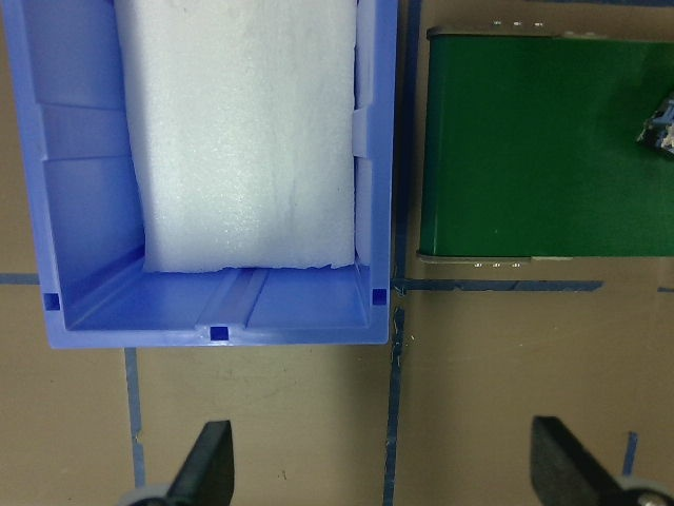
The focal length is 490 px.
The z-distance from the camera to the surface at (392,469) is 47.3 cm.
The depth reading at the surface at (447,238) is 34.6 cm.
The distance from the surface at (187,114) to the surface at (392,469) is 36.9 cm.
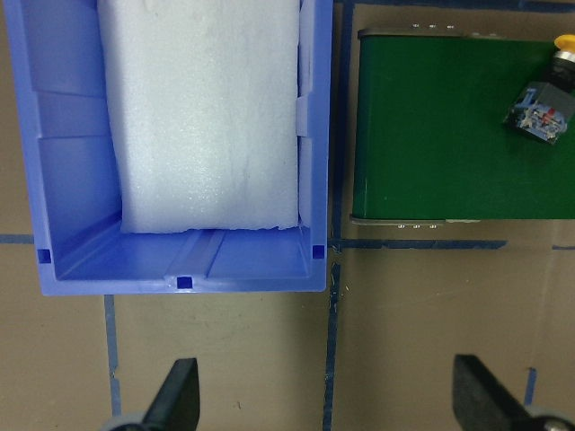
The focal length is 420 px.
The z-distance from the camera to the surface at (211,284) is 29.4 cm.
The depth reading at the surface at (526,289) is 46.1 cm.
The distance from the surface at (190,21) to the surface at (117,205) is 17.6 cm.
